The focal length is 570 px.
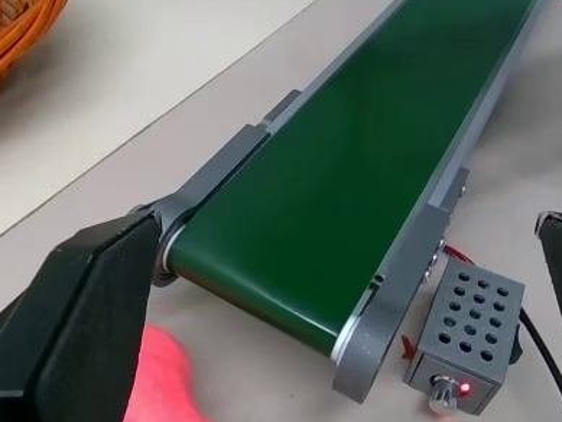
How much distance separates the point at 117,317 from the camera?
0.262 feet

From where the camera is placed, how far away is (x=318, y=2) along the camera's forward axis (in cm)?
51.7

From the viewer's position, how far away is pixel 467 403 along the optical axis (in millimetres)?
246

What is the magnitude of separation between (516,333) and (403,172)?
3.48 inches

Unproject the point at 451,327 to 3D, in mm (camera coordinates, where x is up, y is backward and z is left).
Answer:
(-51, -248, -75)

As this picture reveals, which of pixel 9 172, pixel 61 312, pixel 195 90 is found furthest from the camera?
pixel 195 90

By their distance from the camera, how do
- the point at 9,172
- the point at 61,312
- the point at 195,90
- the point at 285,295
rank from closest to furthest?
1. the point at 61,312
2. the point at 285,295
3. the point at 9,172
4. the point at 195,90

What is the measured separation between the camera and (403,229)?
24.1 cm

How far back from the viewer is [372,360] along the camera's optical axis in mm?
196

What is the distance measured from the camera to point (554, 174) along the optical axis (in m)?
0.367

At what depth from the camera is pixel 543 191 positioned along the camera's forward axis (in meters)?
0.355

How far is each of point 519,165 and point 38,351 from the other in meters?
0.363

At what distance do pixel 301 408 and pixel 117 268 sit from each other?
7.30 inches

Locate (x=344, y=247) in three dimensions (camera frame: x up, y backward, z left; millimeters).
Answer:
(-15, -233, -26)

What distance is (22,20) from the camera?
335 millimetres

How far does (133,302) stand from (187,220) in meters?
0.155

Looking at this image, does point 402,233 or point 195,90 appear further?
point 195,90

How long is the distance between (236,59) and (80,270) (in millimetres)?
384

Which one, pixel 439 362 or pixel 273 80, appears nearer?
pixel 439 362

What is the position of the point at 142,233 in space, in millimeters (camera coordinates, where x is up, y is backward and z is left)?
(-4, -93, 22)

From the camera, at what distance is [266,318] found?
217 millimetres

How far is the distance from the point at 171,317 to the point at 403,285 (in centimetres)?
11.4
